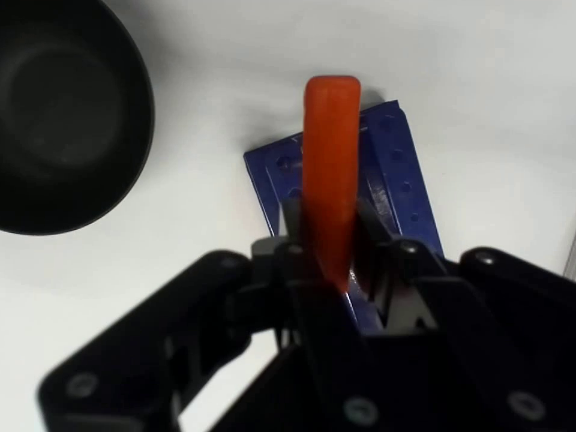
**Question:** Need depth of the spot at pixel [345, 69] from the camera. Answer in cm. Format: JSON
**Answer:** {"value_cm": 37.9}

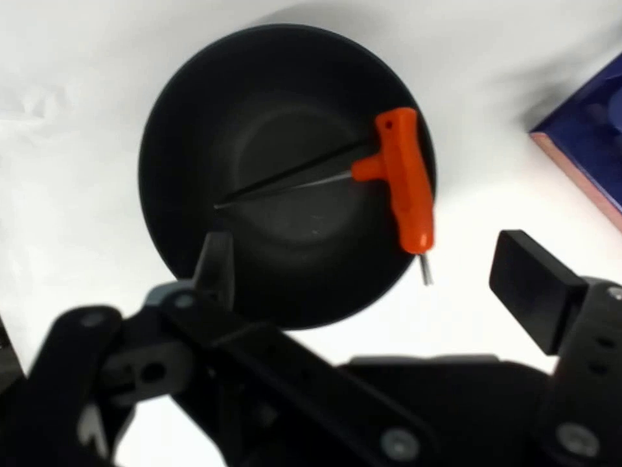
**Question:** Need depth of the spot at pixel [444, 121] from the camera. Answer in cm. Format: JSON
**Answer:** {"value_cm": 33.8}

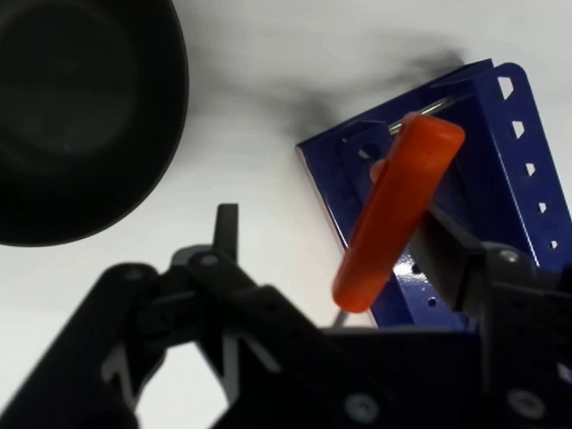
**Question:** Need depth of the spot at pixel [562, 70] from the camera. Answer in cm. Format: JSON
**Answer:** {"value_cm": 32.3}

